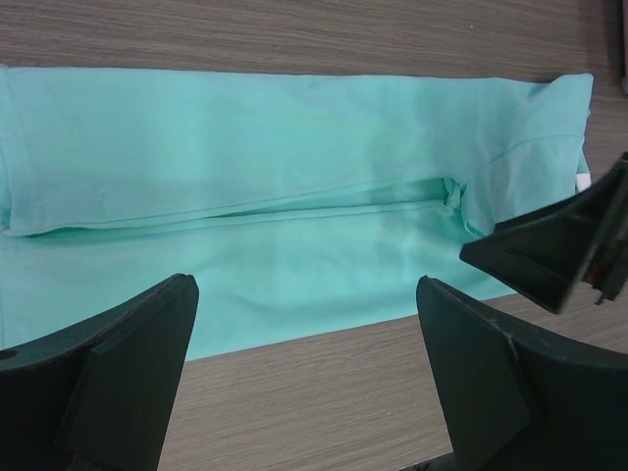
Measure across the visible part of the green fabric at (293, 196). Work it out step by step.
Actual size ~ 21.8 cm
Opposite edges: (292, 338), (295, 76)
Size in the image = sqrt((295 - 292)**2 + (338 - 76)**2) = 262 px
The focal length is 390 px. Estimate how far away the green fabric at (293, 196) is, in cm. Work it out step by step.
Distance = focal length * actual size / size in the image = 390 * 21.8 / 262 = 32.5 cm
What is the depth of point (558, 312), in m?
0.24
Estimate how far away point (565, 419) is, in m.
0.06
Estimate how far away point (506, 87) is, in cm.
41.1
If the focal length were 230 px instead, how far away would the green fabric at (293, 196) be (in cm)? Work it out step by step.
Distance = focal length * actual size / size in the image = 230 * 21.8 / 262 = 19.1 cm
